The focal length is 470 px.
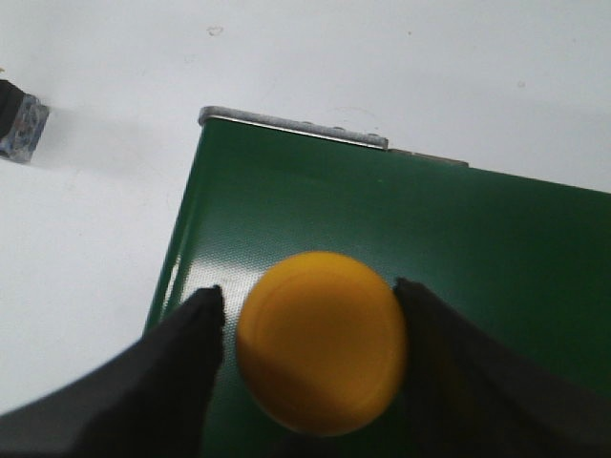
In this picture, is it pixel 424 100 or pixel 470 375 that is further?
pixel 424 100

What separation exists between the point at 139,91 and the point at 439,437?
0.815 ft

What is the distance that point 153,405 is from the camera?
0.256ft

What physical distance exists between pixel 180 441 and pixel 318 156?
0.123m

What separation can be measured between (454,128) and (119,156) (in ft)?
0.625

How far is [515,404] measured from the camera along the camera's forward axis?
2.69 inches

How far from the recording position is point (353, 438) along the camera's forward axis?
16.3 centimetres

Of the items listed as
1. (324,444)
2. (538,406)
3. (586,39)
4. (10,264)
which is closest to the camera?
(538,406)

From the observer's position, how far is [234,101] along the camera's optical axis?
273mm

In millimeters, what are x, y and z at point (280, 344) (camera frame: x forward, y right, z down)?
(105, -6, 31)

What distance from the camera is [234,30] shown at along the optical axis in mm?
285

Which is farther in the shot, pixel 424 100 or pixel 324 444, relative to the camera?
pixel 424 100

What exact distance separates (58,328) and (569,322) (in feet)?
0.781

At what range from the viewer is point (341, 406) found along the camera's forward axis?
0.336 feet

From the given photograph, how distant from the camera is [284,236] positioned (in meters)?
0.185

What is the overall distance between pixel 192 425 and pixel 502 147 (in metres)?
0.226

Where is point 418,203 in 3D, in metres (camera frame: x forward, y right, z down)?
(0.186, 0.045, -0.002)

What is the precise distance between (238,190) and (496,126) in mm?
160

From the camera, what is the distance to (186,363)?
9.3 centimetres

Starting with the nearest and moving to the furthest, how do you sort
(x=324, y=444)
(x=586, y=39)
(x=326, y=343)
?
(x=326, y=343), (x=324, y=444), (x=586, y=39)

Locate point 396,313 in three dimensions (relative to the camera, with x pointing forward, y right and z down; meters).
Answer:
(0.109, 0.021, 0.025)

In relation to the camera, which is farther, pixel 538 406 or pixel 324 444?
pixel 324 444

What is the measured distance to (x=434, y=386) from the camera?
96 mm
